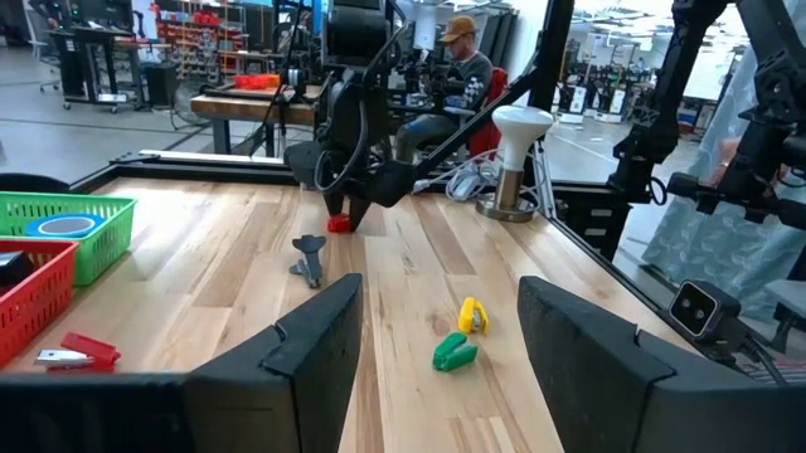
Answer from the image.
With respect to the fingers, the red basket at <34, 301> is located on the left.
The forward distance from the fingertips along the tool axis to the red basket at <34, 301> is 7.1 in.
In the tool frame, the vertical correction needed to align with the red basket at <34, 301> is 4.1 in down.
